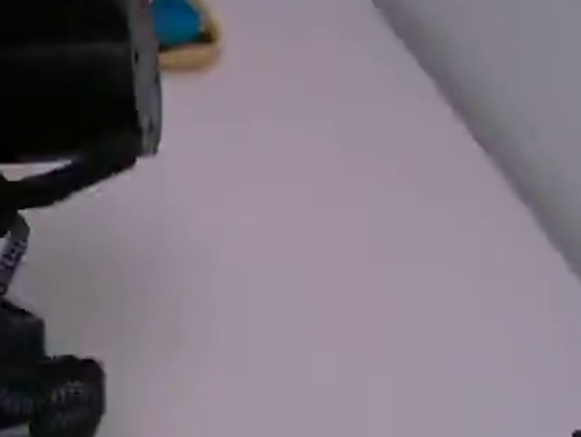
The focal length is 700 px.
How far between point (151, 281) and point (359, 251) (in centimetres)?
12.8

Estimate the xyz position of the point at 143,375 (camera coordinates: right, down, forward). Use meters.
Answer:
(-0.071, 0.076, 0.331)

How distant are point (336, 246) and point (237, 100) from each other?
138 mm

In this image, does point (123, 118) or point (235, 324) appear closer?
point (123, 118)

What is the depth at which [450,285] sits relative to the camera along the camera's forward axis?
1.389 feet

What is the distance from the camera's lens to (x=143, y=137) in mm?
211

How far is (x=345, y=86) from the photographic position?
0.535 m

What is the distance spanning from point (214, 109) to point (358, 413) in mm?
232

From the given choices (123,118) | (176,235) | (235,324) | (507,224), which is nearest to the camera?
(123,118)

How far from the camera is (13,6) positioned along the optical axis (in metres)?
0.177

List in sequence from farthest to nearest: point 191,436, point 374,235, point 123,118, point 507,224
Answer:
1. point 507,224
2. point 374,235
3. point 191,436
4. point 123,118

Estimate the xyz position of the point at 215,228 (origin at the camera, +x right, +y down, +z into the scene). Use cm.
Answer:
(-4.4, 0.6, 40.6)

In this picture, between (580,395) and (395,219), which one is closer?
(580,395)

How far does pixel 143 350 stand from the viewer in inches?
13.40

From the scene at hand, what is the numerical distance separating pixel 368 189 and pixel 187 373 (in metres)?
0.186

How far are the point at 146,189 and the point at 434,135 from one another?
0.223 meters

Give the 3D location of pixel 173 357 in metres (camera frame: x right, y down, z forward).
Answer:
(-0.058, 0.069, 0.342)

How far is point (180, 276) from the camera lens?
1.235 ft

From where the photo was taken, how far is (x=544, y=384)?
0.391 m

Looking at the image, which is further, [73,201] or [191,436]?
[73,201]

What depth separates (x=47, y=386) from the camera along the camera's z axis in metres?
0.216

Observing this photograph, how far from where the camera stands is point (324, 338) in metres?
0.373

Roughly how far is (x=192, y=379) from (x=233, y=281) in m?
0.066
